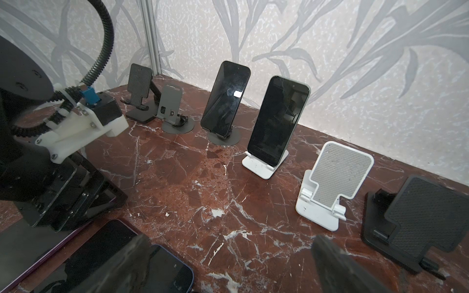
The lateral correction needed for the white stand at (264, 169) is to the right.
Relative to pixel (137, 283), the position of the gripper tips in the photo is higher.
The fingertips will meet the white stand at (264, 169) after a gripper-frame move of 6.8 cm to the right, 9.8 cm down and 22.0 cm forward.
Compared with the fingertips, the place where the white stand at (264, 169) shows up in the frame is higher.
